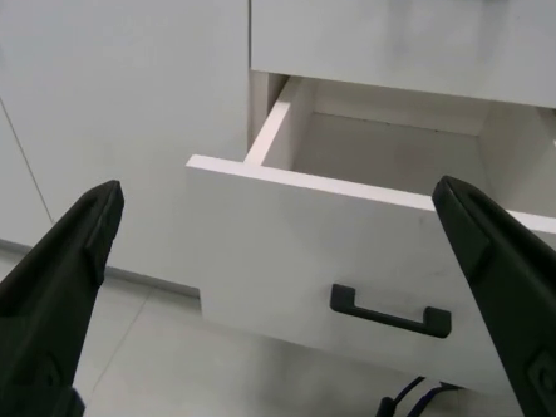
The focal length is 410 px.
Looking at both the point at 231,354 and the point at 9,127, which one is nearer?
the point at 9,127

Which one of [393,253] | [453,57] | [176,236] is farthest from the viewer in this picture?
[176,236]

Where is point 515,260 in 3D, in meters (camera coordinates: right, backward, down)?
(0.054, -0.097, 0.012)

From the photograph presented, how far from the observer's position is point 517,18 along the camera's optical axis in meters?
0.392

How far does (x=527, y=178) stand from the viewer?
495mm

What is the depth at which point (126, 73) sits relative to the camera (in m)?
0.505

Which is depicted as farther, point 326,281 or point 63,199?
point 63,199

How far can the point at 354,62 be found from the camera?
44.4 centimetres

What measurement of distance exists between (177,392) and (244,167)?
0.529 meters

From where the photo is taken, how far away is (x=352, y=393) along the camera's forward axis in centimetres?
72.0

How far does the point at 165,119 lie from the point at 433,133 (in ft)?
1.408

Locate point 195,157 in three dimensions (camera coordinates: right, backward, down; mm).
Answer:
(-71, -345, -43)

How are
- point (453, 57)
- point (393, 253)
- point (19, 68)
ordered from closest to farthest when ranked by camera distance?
1. point (393, 253)
2. point (453, 57)
3. point (19, 68)

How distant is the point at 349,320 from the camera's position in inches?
15.99

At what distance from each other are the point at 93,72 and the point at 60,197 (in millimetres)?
251

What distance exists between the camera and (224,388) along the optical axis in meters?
0.710

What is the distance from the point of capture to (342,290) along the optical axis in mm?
372

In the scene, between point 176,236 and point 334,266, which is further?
point 176,236

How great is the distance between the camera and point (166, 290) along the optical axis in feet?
2.728

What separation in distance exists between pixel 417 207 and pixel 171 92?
339 millimetres

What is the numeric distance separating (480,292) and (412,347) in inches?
12.99

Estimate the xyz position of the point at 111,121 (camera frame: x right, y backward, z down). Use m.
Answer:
(-0.229, -0.551, -0.119)

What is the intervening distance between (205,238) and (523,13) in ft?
1.157
